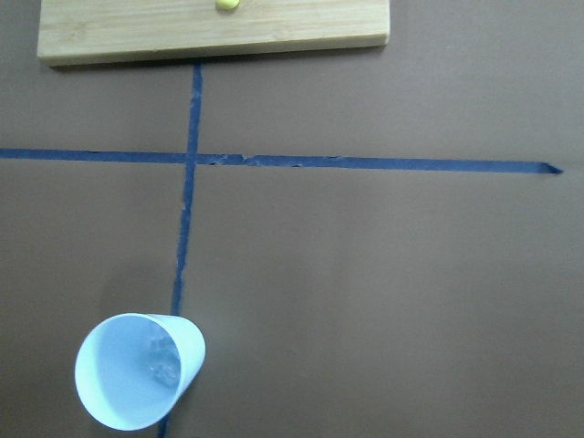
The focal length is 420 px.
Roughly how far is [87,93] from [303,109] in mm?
210

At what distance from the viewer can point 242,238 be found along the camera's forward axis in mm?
373

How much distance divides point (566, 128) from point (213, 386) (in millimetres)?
371

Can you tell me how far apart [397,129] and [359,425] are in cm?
25.2

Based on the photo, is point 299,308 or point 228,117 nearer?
point 299,308

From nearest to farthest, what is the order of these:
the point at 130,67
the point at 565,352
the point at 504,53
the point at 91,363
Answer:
the point at 91,363 < the point at 565,352 < the point at 504,53 < the point at 130,67

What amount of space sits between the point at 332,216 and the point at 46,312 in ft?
0.896

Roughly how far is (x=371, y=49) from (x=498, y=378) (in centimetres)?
30.0

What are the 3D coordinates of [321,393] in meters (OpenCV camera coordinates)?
(0.024, 0.146, 0.350)

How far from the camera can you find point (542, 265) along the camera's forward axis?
34.5 cm

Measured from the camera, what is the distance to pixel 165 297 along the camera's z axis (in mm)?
374

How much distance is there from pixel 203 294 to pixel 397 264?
170 millimetres

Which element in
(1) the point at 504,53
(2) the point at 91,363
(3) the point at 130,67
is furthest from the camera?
(3) the point at 130,67

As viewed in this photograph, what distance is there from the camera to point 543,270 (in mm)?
345

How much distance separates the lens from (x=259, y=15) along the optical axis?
14.89 inches

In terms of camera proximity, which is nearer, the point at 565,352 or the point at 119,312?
the point at 565,352

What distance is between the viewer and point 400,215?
0.361 m

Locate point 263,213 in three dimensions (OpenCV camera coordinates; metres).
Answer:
(-0.027, -0.003, 0.373)

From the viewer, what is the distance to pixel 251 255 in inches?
14.57

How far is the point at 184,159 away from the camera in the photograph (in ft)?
1.270

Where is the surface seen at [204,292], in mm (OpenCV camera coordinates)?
(-78, 66, 370)

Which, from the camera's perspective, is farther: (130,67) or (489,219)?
(130,67)

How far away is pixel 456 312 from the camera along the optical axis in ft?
1.141
